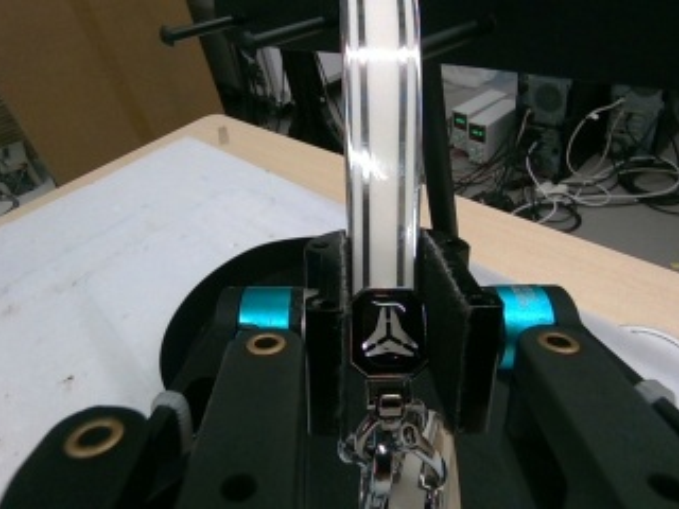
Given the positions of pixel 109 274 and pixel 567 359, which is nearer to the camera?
pixel 567 359

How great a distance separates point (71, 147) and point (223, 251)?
170.9 cm

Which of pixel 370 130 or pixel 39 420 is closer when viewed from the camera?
pixel 370 130

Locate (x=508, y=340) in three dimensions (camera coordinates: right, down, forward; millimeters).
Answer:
(28, 14, 76)

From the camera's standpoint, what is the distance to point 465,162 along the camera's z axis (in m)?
1.726

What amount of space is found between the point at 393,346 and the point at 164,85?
204.5cm

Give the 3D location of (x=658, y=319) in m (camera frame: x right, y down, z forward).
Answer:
(0.194, 0.039, 0.280)

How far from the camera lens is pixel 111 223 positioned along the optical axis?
0.465 meters

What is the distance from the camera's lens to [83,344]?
33.3 centimetres

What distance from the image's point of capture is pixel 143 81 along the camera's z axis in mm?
1808

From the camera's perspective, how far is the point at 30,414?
0.956 ft

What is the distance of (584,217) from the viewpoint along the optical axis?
141.5 cm

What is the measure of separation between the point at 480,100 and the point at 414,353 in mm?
1815

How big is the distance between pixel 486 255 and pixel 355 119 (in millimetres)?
291

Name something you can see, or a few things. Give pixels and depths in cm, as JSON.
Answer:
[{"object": "keychain", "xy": [387, 336], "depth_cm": 8.6}]

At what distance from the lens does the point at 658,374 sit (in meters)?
0.241

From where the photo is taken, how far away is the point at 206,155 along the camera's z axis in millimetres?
548

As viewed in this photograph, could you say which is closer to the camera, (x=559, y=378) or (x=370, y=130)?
(x=559, y=378)
